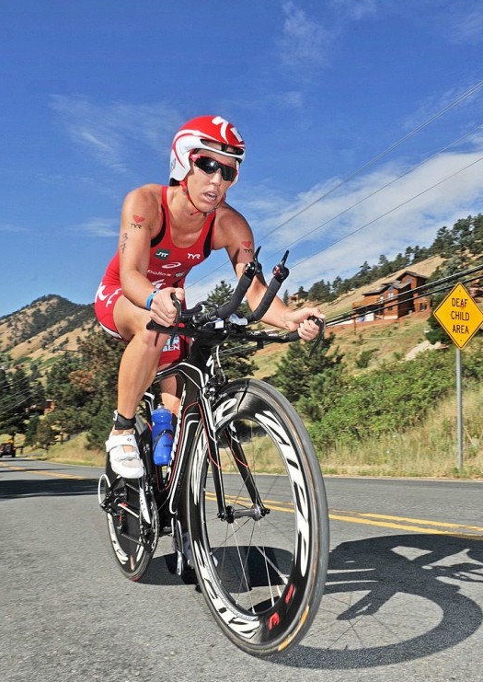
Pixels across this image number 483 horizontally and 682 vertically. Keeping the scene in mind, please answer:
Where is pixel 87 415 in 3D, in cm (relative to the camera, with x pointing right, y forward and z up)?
(-1611, 6739, -782)

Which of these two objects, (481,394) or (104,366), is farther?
(104,366)

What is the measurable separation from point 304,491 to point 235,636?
732mm

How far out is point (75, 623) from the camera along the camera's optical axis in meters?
2.92

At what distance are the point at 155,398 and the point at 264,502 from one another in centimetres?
137

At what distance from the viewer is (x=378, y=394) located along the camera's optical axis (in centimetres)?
2127

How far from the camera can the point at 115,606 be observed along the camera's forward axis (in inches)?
125

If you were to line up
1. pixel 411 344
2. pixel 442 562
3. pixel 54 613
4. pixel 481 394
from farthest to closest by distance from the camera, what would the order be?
pixel 411 344 > pixel 481 394 > pixel 442 562 > pixel 54 613

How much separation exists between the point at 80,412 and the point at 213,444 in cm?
7316

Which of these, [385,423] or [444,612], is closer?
[444,612]

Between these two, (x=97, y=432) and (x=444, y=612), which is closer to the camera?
(x=444, y=612)

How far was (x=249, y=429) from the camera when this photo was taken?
99.7 inches

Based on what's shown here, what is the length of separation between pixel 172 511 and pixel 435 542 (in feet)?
7.09

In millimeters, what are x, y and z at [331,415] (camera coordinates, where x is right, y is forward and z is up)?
(3101, 21972, -2563)

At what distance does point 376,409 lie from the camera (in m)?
20.7

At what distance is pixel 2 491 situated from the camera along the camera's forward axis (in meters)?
13.4

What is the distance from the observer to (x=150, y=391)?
3778 millimetres

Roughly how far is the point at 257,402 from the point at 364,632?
1020 millimetres

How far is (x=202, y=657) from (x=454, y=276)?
1341 cm

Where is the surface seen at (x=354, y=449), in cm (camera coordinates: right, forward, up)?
(323, 1822, -310)

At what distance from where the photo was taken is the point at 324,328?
2.87 m

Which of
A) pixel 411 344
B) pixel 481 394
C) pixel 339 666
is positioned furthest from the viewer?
pixel 411 344

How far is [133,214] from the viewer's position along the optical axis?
3.09m
